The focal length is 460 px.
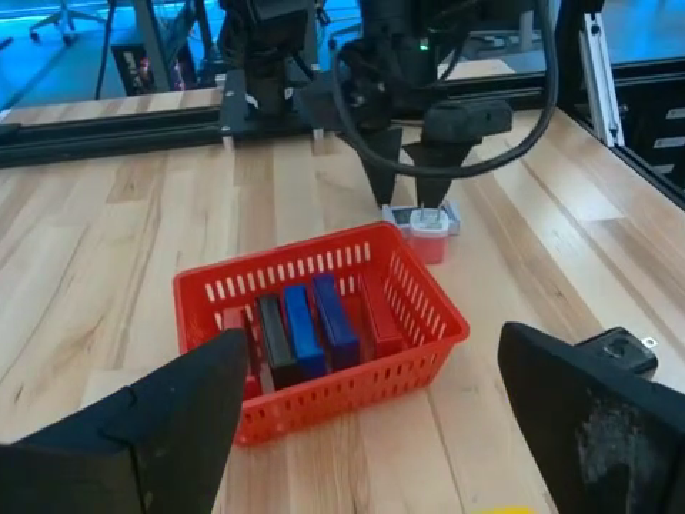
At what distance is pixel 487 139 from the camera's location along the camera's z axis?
53.2 centimetres

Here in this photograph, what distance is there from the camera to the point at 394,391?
277 mm

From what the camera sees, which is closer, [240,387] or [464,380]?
[240,387]

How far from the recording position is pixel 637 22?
10.254 feet

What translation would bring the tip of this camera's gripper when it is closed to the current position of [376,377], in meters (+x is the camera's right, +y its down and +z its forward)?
(0.009, 0.046, 0.142)

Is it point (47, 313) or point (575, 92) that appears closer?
point (47, 313)

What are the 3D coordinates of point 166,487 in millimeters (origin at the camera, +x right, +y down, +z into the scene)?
(-25, 33, 65)

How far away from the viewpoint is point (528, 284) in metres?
0.354

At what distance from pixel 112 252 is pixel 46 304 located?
7.0 centimetres

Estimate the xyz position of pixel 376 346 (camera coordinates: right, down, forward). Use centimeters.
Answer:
(2.0, 5.4, 27.8)

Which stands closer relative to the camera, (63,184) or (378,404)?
(378,404)

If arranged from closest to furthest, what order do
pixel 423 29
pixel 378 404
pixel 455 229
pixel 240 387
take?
pixel 240 387 → pixel 378 404 → pixel 423 29 → pixel 455 229

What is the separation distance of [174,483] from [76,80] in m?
3.851

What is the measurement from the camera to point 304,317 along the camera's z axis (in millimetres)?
290

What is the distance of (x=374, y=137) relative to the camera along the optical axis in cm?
39.2

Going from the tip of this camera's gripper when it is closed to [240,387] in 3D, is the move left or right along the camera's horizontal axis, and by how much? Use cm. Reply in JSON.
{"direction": "left", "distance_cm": 3.0}

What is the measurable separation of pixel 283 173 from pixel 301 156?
4.2 cm

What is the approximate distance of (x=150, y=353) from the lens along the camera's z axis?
321mm

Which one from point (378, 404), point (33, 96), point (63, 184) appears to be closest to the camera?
point (378, 404)

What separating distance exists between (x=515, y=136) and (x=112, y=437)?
55.4 centimetres

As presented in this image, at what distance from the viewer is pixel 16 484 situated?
39 mm

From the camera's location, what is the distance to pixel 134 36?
7.086 ft

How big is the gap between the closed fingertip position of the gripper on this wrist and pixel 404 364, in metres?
0.149

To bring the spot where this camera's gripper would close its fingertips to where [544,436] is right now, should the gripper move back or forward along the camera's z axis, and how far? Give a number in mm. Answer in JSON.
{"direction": "back", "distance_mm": 21}

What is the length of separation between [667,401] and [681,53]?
2.506ft

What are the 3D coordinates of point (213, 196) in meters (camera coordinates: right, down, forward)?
(-0.133, -0.062, 0.473)

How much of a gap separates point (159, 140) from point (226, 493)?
0.436 metres
